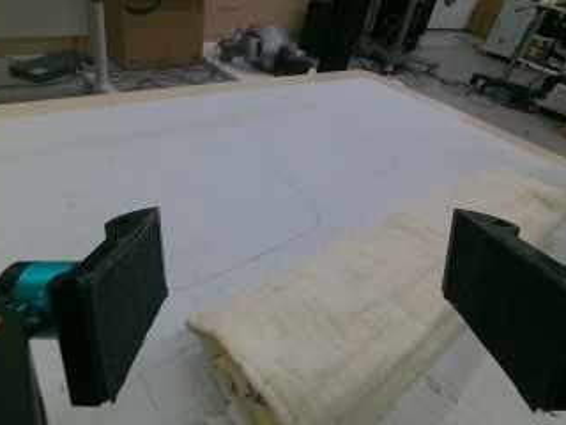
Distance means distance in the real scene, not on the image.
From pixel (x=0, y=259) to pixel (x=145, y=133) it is 16.5 cm.
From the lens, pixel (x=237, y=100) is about 42.4 cm away.
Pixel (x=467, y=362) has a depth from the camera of 20.1 cm.
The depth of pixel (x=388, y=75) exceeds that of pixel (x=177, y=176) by 285.6 cm.
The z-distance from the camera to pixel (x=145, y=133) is 32.6 cm.
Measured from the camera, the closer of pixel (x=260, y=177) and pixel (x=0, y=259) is pixel (x=0, y=259).
